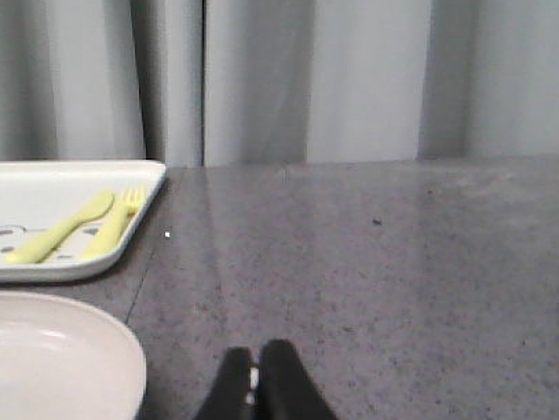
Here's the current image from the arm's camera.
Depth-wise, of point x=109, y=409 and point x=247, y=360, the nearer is point x=247, y=360.
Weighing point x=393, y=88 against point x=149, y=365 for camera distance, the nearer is point x=149, y=365.
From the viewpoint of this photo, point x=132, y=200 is 576 millimeters away.
